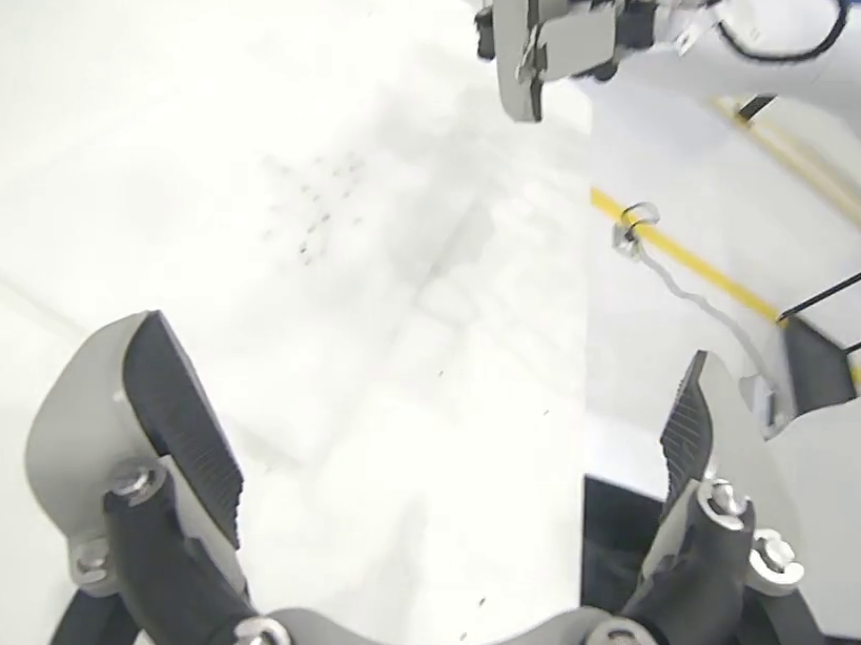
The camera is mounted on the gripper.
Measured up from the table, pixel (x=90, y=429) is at 157 mm.
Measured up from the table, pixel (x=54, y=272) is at 0 mm.
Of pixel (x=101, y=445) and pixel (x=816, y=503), pixel (x=816, y=503) is lower.
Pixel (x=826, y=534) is 72 mm above the table.
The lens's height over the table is 254 mm.
